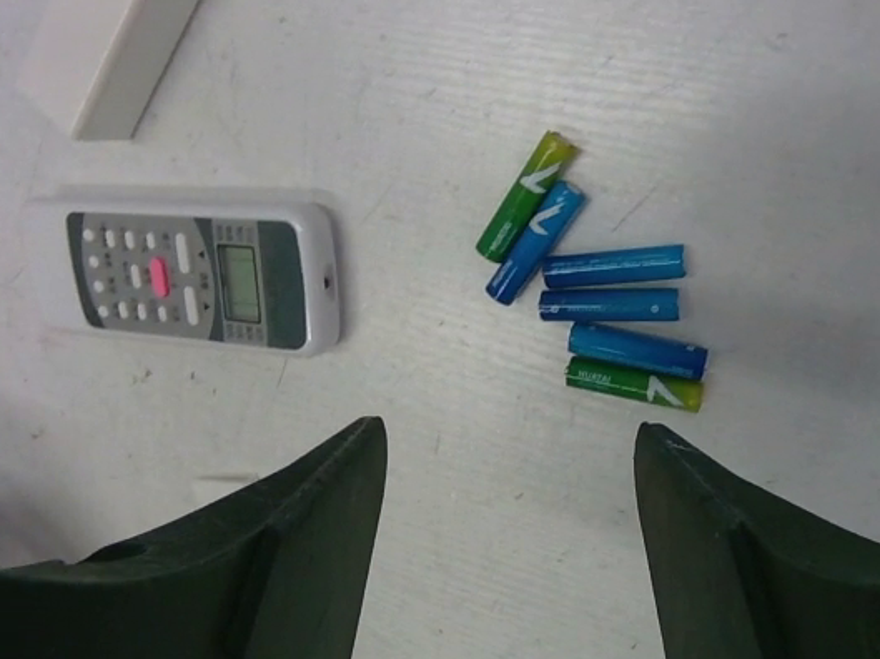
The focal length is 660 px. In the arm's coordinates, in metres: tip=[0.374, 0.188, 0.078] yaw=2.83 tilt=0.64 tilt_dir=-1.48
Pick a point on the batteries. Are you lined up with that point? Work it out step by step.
Batteries: pixel (604, 295)
Spot straight below the gripper: (568, 354)
Gap right in the picture ≈ 0.011 m
Gap up in the picture ≈ 0.020 m
Picture right, in the arm's axes = (cos(yaw), sin(yaw)) = (cos(2.83), sin(2.83)) = (-0.952, 0.307)
Picture up, in the arm's axes = (-sin(yaw), cos(yaw)) = (-0.307, -0.952)
Move = gap right × picture right + gap up × picture up = 0.011 × (-0.952, 0.307) + 0.020 × (-0.307, -0.952) = (-0.017, -0.016) m
Goal = tip + move = (0.374, 0.188) + (-0.017, -0.016) = (0.357, 0.172) m
Length of the move = √((-0.017)² + (-0.016)²) = 0.023 m
Lined up (within 0.02 m)? 0.023 ≥ 0.02, so no
